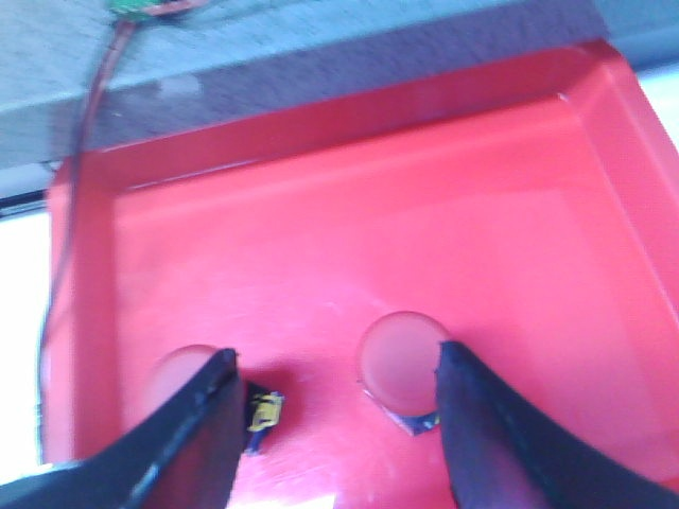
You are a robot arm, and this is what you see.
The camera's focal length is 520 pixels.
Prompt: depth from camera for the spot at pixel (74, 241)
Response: Somewhere near 28.0 cm.

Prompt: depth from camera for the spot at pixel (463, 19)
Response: Somewhere near 23.6 cm.

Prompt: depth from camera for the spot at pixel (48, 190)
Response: Somewhere near 29.1 cm.

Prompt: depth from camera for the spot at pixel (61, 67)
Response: Somewhere near 23.8 cm.

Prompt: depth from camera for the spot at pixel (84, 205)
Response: Somewhere near 29.3 cm.

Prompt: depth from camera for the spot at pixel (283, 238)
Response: Somewhere near 30.0 cm.

